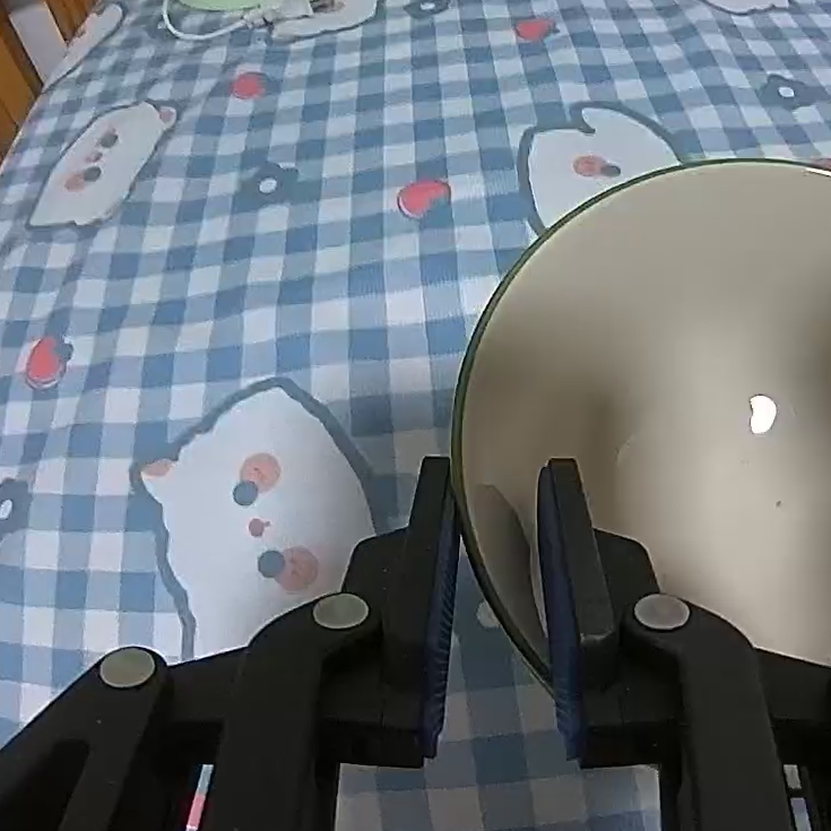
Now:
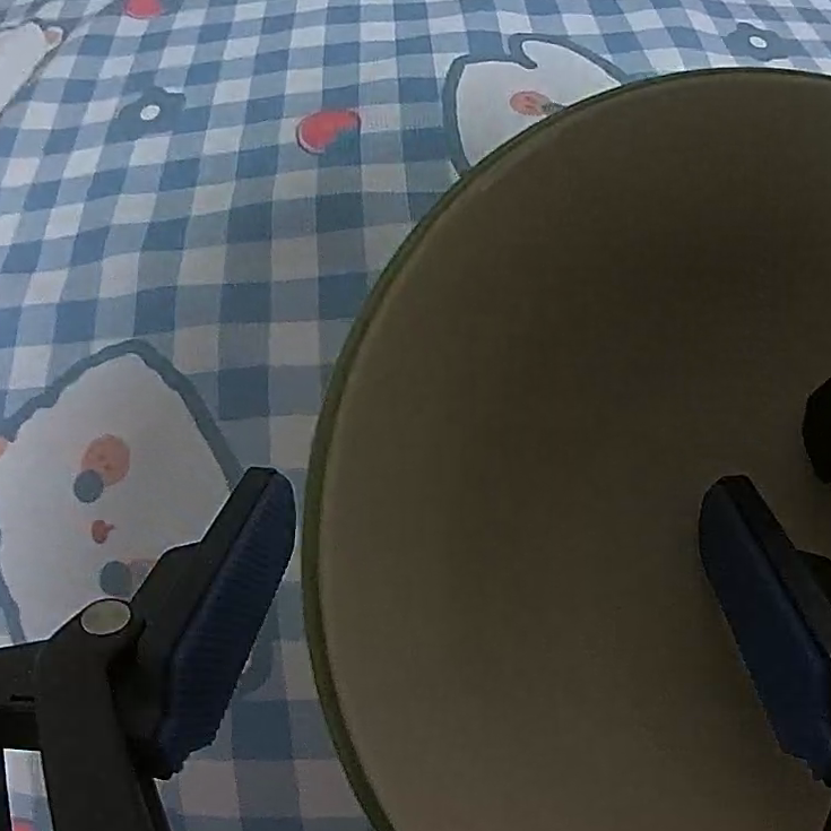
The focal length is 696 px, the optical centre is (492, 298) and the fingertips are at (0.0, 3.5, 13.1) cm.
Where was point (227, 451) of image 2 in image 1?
[361, 461]
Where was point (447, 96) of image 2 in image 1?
[521, 164]
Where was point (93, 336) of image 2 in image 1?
[240, 374]
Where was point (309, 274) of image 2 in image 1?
[418, 319]
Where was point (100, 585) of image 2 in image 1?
[258, 569]
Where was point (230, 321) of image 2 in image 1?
[356, 359]
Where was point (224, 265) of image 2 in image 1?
[347, 314]
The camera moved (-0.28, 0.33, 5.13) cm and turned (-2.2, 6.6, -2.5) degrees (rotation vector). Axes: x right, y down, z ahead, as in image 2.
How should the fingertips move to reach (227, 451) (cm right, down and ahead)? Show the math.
Match in image 1: (361, 461)
Lens distortion: too large to triangulate
Depth ≈ 16.8 cm
Right of the camera ≈ -6.9 cm
Down from the camera ≈ 4.0 cm
Offset = (right, down, depth) - fingertips = (-6.9, 4.0, 16.8) - (0.0, 3.5, 13.1) = (-6.9, 0.5, 3.7) cm
Would the fingertips close on that exact spot? no
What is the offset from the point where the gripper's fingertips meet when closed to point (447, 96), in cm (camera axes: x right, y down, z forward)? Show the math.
Match in image 1: (521, 164)
Lens distortion: too large to triangulate
Depth ≈ 24.8 cm
Right of the camera ≈ -1.7 cm
Down from the camera ≈ -7.4 cm
Offset = (right, down, depth) - fingertips = (-1.7, -7.4, 24.8) - (0.0, 3.5, 13.1) = (-1.7, -10.9, 11.7) cm
Would the fingertips close on that exact spot? no
